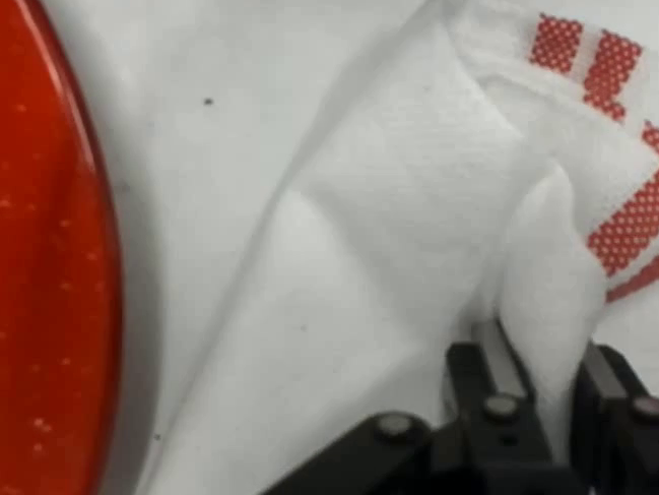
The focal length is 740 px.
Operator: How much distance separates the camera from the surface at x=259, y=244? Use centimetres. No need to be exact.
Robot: 17 cm
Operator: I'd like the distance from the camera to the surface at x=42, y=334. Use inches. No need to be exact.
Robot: 6 in
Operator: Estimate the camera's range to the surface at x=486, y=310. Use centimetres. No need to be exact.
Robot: 16 cm
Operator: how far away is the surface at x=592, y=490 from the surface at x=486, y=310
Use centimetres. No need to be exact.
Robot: 5 cm
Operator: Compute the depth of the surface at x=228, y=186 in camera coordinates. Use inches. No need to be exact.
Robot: 7 in
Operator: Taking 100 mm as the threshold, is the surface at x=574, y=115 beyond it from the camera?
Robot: yes
